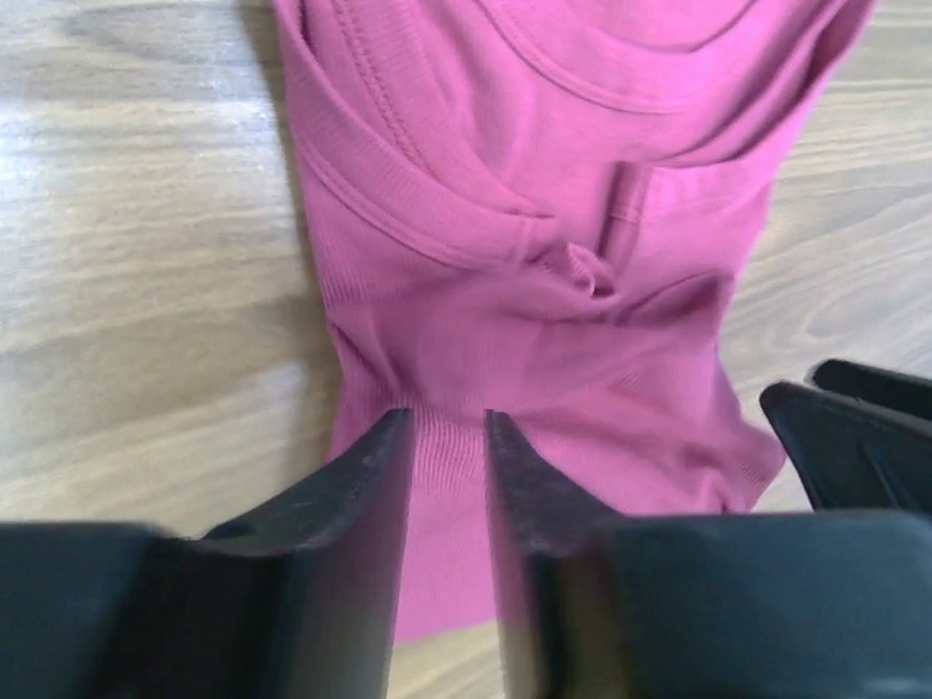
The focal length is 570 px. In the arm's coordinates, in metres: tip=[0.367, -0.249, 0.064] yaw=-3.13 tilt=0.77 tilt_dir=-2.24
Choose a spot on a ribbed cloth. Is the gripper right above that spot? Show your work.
Ribbed cloth: pixel (539, 175)
Where the gripper would land: (400, 385)
Error right in the image ~ 0.058 m
Error up in the image ~ 0.060 m
Image right, in the arm's axes = (cos(yaw), sin(yaw)) = (cos(-3.13), sin(-3.13)) = (-1.000, -0.012)
Image up, in the arm's axes = (-sin(yaw), cos(yaw)) = (0.012, -1.000)
Move = error right * image right + error up * image up = 0.058 * (-1.000, -0.012) + 0.060 * (0.012, -1.000) = (-0.057, -0.061) m
Goal = tip + move = (0.367, -0.249) + (-0.057, -0.061) = (0.310, -0.310) m
Distance to move = sqrt((-0.057)**2 + (-0.061)**2) = 0.083 m
Lined up (within 0.02 m)? 0.083 >= 0.02, so no
